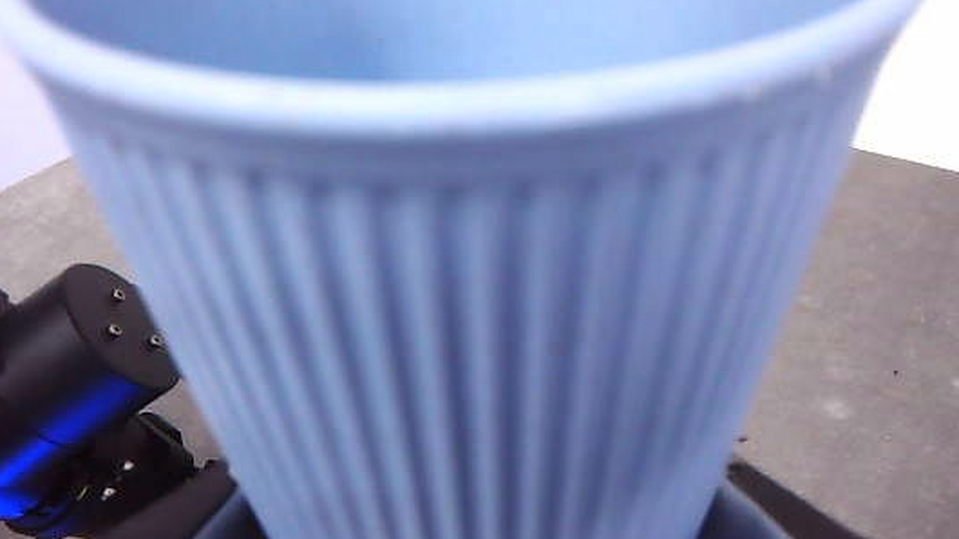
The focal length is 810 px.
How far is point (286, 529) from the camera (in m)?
0.09
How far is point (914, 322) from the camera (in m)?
0.59
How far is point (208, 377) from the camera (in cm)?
7.1
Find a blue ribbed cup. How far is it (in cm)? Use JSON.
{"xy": [462, 154], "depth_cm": 4.8}
